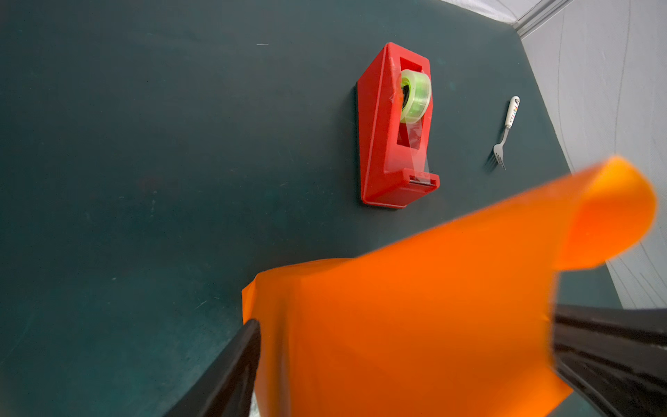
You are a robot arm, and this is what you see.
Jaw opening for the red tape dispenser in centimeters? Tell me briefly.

7.7 cm or so.

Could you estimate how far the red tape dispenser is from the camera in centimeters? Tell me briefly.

That's 23.5 cm.

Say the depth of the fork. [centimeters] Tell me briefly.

Depth: 40.9 cm.

